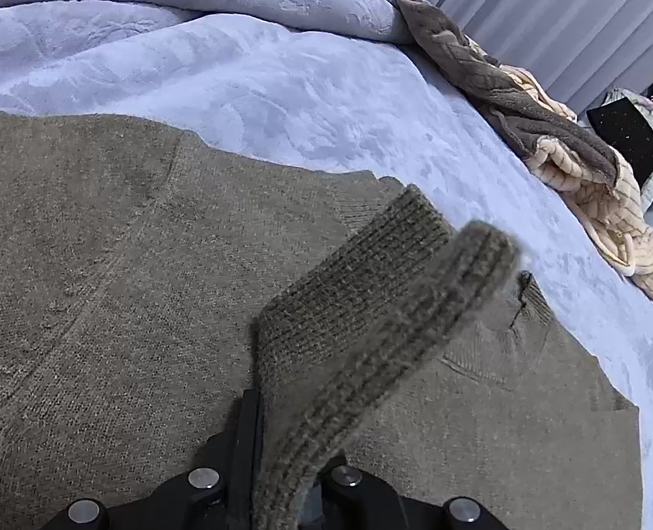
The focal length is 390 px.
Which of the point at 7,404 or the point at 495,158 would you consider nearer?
the point at 7,404

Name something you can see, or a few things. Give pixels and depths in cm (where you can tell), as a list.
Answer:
- sweater [378,303]
- lilac bed cover [278,83]: 22.4 cm

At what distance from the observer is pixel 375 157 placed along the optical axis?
9.14 inches

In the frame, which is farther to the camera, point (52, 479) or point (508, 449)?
point (508, 449)

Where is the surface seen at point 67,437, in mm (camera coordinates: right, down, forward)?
(-63, 42, 73)

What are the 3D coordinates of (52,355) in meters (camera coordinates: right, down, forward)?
(-0.072, 0.023, 0.081)

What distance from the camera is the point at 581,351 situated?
0.25 meters

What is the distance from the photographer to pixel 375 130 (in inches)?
9.90

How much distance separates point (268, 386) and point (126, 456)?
0.05 metres

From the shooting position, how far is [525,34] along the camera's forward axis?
4.185ft

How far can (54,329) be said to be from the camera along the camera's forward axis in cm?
8.5

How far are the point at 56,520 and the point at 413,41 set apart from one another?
0.62 meters

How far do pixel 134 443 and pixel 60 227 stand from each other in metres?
0.07

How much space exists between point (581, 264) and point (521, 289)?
0.17m

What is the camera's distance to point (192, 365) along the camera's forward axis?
105mm

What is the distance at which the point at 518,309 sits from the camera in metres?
0.23

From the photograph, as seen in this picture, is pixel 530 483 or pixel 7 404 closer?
pixel 7 404

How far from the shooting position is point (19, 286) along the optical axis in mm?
83
